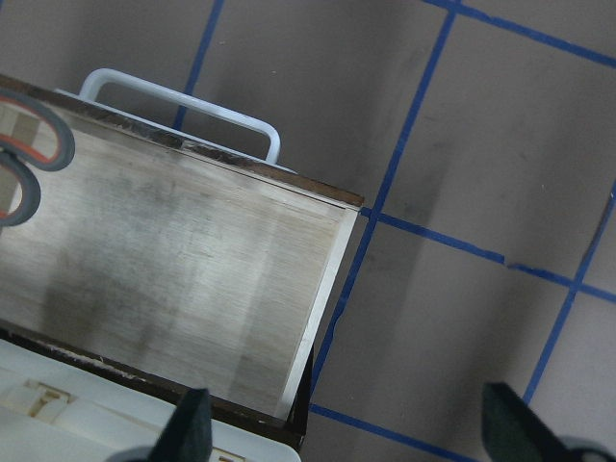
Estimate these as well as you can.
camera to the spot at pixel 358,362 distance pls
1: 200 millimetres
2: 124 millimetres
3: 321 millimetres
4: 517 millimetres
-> 4
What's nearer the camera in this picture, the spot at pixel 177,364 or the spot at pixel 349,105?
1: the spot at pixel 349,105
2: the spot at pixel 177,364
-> 2
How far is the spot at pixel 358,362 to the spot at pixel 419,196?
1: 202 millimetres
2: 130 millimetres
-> 1
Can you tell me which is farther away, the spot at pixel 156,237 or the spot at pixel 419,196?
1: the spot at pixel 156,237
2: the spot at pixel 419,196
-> 2
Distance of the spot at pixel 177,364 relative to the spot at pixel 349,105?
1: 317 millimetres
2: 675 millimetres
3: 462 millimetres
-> 1
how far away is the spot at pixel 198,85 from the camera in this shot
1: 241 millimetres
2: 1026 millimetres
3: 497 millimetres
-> 3
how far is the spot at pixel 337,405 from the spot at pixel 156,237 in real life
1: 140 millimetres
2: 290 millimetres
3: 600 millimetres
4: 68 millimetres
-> 2
